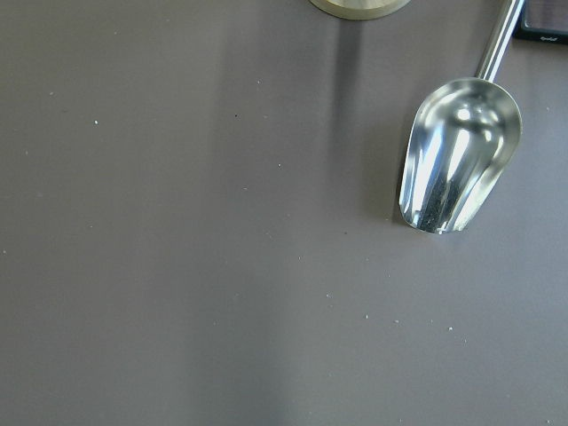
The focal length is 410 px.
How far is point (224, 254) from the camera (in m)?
0.401
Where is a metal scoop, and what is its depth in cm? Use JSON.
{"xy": [466, 129], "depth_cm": 35.6}
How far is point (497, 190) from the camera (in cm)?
39.6
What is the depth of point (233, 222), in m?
0.404
